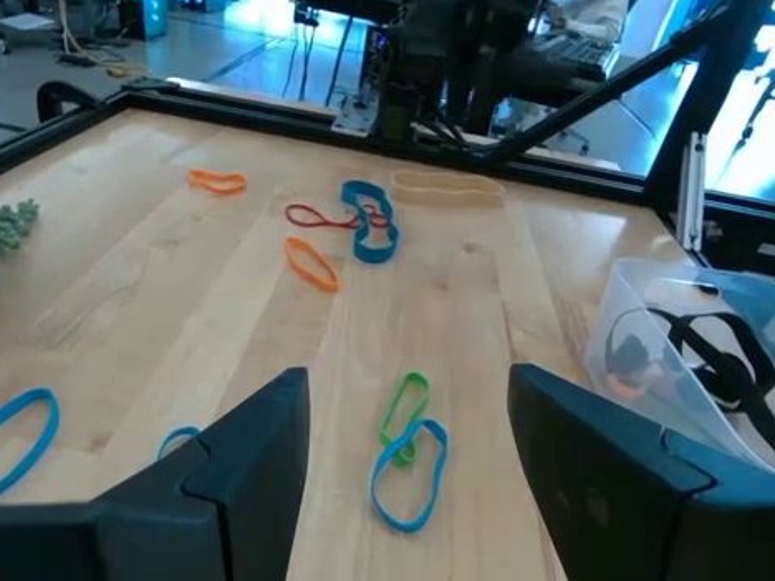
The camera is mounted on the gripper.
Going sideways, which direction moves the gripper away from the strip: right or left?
right

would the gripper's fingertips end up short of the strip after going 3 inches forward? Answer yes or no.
Yes.

